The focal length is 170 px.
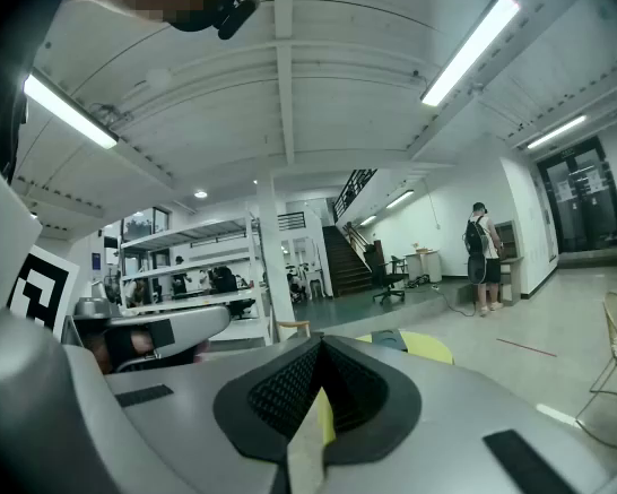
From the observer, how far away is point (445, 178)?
106.29 inches

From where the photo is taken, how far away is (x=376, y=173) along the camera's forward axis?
10.838 ft

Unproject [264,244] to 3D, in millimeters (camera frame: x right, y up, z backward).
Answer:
(-534, 28, -2069)

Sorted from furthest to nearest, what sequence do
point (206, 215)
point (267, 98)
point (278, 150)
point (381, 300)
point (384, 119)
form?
point (206, 215) > point (381, 300) > point (278, 150) > point (384, 119) > point (267, 98)

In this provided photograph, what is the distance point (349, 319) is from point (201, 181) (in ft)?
9.479

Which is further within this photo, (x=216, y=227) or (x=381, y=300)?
(x=381, y=300)

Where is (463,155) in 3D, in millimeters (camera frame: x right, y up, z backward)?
(2799, 1723, -2143)

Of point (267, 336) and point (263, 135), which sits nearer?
point (267, 336)

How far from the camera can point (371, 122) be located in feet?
5.596

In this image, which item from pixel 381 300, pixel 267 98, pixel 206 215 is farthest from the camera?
pixel 206 215

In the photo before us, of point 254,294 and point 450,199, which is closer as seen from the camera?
point 254,294

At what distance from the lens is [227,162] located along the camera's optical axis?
2.158m

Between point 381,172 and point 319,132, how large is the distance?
1.905m

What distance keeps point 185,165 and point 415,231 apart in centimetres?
492.1

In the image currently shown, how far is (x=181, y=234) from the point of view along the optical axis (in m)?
1.702

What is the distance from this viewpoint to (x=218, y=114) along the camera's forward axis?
135.4 centimetres

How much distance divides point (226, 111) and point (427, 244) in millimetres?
4488

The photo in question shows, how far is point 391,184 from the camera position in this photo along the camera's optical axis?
3443 millimetres

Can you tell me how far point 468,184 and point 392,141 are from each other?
1.732 metres

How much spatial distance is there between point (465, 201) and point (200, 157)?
4371 mm

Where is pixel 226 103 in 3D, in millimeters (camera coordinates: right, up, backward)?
(-798, 1331, -1251)

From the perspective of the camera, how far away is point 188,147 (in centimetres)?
167.0

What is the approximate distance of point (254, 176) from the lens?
2247 mm
